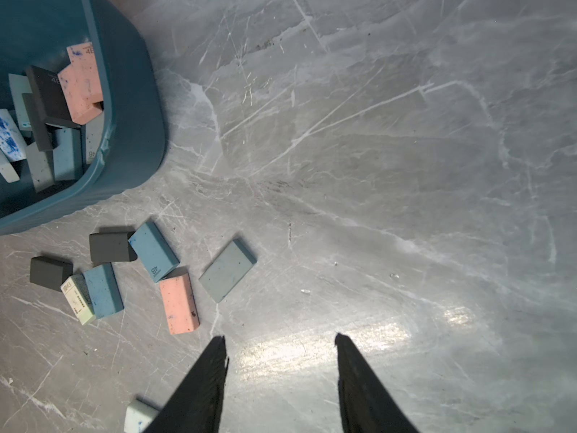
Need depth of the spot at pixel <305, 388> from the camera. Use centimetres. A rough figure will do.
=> 19 cm
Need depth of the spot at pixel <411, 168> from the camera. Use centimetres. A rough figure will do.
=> 17 cm
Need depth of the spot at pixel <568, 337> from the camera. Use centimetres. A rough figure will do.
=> 15 cm
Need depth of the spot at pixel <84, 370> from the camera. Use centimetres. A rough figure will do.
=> 24 cm
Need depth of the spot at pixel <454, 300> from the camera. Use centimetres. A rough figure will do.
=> 17 cm
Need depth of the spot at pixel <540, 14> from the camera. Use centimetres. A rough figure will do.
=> 15 cm
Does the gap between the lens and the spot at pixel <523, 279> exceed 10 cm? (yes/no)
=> yes
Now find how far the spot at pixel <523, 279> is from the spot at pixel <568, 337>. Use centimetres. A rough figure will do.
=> 4 cm
